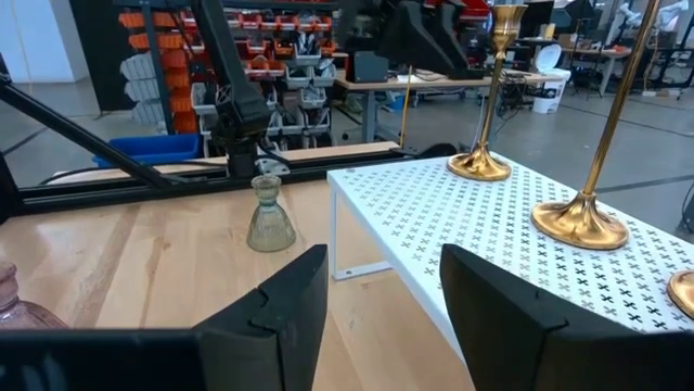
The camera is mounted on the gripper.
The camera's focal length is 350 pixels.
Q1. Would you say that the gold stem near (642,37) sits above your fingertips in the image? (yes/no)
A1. Yes.

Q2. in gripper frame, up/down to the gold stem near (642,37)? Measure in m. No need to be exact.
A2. 0.07 m up.

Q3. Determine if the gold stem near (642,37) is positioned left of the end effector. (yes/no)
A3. No.

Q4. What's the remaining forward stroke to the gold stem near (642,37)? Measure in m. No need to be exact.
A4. About 0.14 m along the axis.

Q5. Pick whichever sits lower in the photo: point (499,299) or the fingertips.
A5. Point (499,299) is lower in the photo.

